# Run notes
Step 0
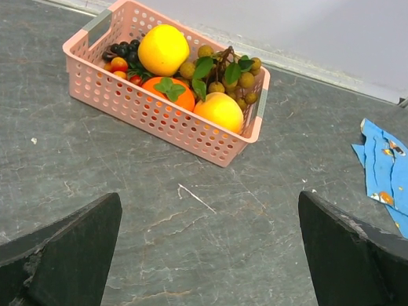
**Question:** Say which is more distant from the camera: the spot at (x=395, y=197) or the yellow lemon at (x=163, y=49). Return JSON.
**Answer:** {"estimate": "spot at (x=395, y=197)"}

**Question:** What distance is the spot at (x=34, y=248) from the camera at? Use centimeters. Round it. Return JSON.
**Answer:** {"estimate_cm": 8}

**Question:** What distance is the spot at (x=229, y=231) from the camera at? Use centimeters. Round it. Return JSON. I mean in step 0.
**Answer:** {"estimate_cm": 43}

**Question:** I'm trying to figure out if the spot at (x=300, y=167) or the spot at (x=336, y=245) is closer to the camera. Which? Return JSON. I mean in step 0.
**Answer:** {"estimate": "spot at (x=336, y=245)"}

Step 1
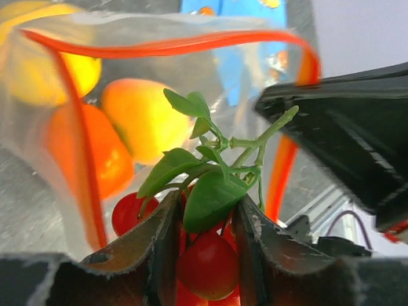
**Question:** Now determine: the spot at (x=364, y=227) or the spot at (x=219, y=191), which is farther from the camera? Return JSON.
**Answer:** {"estimate": "spot at (x=364, y=227)"}

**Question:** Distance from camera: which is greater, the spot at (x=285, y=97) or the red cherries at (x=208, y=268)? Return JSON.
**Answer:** {"estimate": "spot at (x=285, y=97)"}

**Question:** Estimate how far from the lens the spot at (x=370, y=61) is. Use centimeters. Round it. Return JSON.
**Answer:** {"estimate_cm": 60}

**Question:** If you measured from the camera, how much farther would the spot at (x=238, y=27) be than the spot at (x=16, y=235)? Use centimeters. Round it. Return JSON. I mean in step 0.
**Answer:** {"estimate_cm": 39}

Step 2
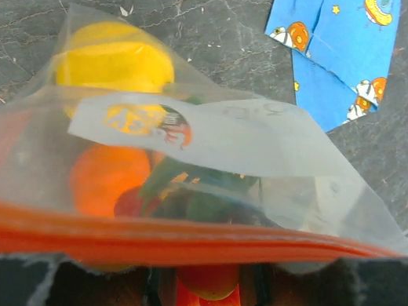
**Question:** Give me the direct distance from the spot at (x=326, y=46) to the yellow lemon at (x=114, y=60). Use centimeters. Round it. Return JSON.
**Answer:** {"estimate_cm": 27}

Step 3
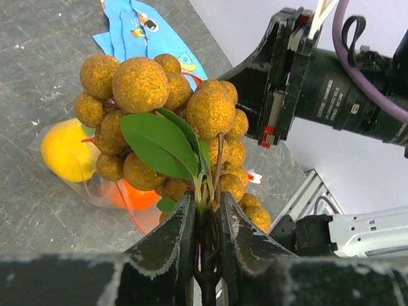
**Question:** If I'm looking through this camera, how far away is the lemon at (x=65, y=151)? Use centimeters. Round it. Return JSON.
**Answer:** {"estimate_cm": 37}

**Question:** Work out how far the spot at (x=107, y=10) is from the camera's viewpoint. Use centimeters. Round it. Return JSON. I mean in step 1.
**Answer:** {"estimate_cm": 33}

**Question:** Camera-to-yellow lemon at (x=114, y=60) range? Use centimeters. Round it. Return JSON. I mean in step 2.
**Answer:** {"estimate_cm": 22}

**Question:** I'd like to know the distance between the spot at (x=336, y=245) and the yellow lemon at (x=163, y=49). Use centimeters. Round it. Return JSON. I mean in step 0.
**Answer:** {"estimate_cm": 44}

